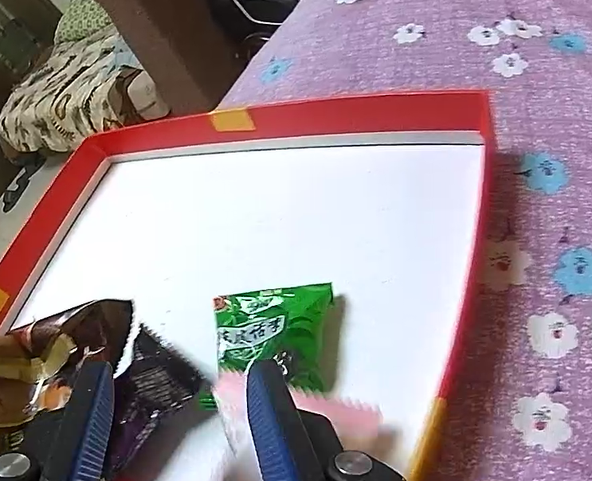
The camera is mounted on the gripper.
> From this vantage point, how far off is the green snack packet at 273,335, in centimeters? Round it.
Approximately 16 cm
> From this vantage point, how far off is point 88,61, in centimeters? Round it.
Approximately 189 cm
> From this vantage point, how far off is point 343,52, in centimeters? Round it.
Approximately 29 cm
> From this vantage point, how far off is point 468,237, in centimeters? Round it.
Approximately 18 cm
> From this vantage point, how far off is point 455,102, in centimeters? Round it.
Approximately 19 cm
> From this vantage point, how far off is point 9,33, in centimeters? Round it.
Approximately 252 cm
